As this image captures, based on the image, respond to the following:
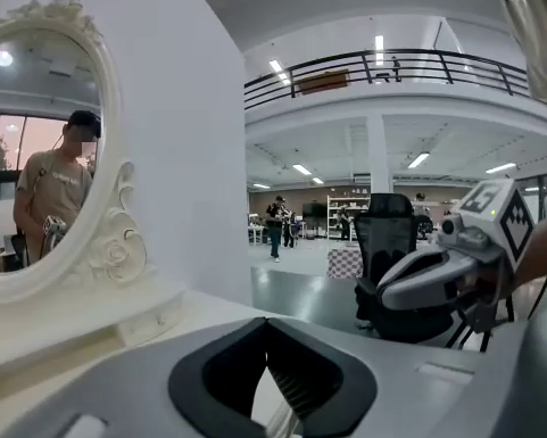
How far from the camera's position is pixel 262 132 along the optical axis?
2839 mm

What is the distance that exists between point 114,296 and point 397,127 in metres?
3.642

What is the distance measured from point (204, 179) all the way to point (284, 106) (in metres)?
2.572

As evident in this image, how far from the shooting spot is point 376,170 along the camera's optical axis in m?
2.149

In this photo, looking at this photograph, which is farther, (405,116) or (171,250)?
(405,116)

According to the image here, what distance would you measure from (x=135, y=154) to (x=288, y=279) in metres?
2.539

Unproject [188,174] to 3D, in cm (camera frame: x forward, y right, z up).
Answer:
(59.6, -31.5, 17.0)

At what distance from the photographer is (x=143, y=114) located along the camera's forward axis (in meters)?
0.420

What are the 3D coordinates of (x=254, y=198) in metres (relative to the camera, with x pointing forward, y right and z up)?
(4.984, -0.559, 0.601)

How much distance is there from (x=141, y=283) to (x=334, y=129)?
331.8 centimetres

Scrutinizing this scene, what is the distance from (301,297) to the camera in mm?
1998

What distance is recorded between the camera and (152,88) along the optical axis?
0.431 m

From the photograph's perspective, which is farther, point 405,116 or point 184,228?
point 405,116

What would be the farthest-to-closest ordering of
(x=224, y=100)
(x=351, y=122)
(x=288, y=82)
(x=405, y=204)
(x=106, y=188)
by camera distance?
1. (x=288, y=82)
2. (x=351, y=122)
3. (x=405, y=204)
4. (x=224, y=100)
5. (x=106, y=188)

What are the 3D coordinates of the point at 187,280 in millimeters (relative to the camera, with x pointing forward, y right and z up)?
(568, -319, -224)

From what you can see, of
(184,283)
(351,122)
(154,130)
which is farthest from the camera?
(351,122)

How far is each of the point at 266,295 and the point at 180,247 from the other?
70.09 inches

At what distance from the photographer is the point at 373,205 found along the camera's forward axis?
3.826 ft

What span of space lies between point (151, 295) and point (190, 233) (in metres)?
0.301

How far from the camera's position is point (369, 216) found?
1161 mm

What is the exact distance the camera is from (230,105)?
0.821m

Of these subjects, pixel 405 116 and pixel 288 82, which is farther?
pixel 288 82

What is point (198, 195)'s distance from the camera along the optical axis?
64.2cm
